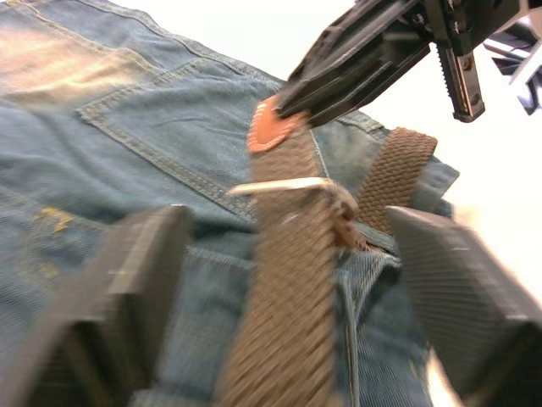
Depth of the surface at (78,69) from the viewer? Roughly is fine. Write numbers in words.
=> Twenty-nine centimetres
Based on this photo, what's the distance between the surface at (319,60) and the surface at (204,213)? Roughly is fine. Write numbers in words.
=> Eleven centimetres
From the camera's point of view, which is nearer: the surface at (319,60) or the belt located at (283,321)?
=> The belt located at (283,321)
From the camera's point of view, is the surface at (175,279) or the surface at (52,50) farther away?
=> The surface at (52,50)
